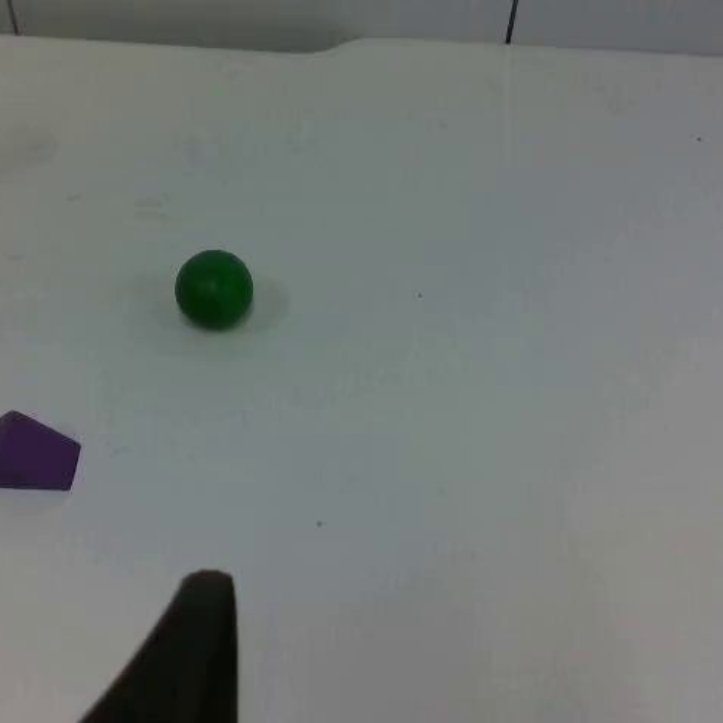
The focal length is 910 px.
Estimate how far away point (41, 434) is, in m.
0.466
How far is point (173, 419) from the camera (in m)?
0.491
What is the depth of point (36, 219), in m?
0.603
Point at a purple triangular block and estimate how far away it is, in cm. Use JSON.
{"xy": [18, 452], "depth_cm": 45.6}
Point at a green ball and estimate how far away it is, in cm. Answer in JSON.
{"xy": [213, 285], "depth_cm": 50.5}
